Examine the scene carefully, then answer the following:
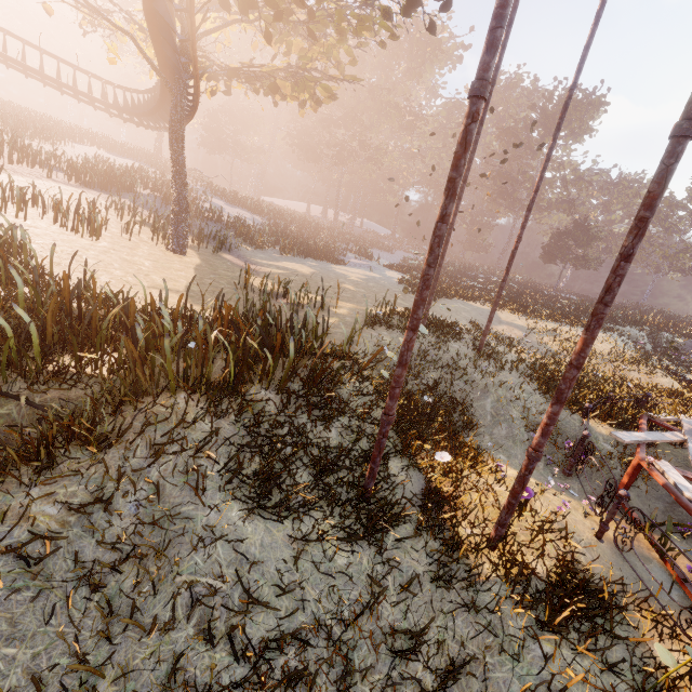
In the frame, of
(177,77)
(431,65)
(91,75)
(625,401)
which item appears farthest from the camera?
(431,65)

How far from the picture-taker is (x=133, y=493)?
12.7 feet

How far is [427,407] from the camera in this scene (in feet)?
29.6

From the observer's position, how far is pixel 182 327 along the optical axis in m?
7.30

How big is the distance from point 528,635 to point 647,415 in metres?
8.06

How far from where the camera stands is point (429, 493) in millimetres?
6121

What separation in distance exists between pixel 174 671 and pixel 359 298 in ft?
47.4

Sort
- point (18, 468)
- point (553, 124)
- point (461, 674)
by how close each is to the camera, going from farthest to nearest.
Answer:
point (553, 124) → point (461, 674) → point (18, 468)

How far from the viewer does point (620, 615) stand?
4.87 metres

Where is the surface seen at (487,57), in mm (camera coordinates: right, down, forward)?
(1419, -2899, 3480)

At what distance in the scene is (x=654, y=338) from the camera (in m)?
26.1

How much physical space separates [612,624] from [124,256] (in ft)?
50.1

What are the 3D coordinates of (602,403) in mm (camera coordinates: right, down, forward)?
(7433, 1674, 10016)

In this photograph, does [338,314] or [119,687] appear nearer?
[119,687]

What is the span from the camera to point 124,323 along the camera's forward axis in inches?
265

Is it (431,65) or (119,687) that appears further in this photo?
(431,65)

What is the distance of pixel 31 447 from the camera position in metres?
3.74

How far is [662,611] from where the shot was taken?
4.88 metres

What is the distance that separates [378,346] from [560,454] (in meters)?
5.44

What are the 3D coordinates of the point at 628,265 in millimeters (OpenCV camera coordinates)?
(3189, -909, 3902)

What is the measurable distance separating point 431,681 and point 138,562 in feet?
11.0

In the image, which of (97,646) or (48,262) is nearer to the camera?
(97,646)

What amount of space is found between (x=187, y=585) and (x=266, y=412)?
2.72m
